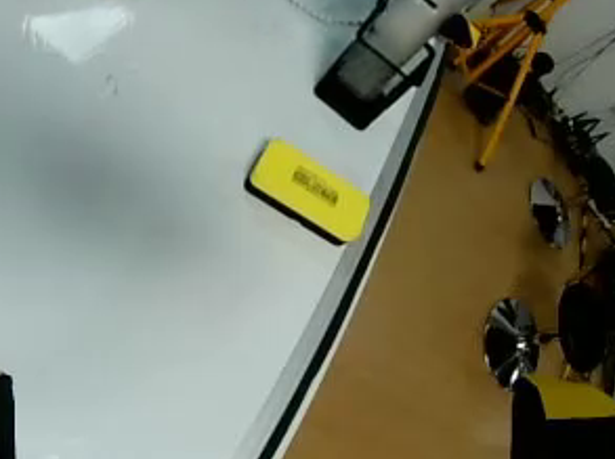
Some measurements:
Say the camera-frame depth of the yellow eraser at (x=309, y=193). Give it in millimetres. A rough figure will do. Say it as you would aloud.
three hundred eighty-four millimetres

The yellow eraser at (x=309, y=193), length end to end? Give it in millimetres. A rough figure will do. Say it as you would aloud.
one hundred fifteen millimetres

